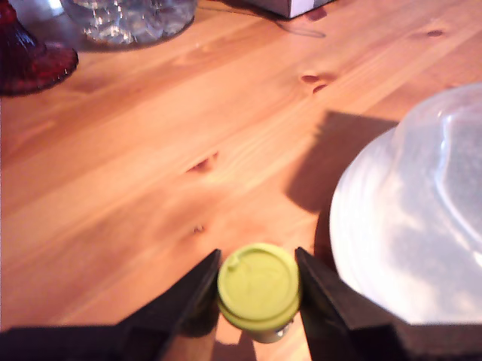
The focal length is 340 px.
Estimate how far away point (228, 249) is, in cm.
21.1
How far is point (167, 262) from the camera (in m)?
0.206
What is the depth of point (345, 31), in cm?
38.4
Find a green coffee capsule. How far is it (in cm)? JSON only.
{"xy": [260, 287], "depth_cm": 10.9}
